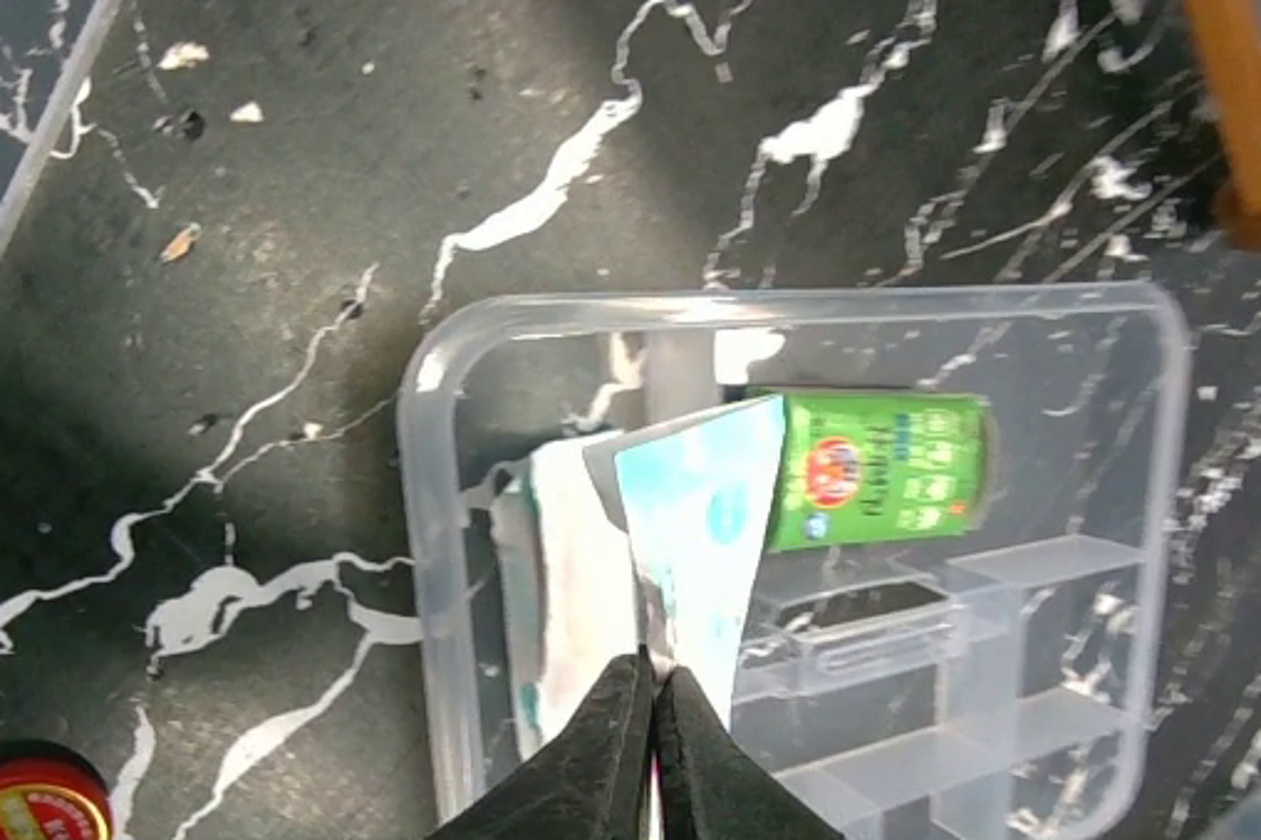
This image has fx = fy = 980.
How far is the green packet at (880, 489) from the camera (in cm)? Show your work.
Actual size ≈ 3.3 cm
Edges: (880, 395), (880, 541)
Size in the image = 541 − 395 = 146 px
Distance = focal length × actual size / size in the image = 980 × 3.3 / 146 = 22.2 cm
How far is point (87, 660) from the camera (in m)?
0.167
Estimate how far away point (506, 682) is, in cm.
20.7
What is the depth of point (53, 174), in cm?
14.9
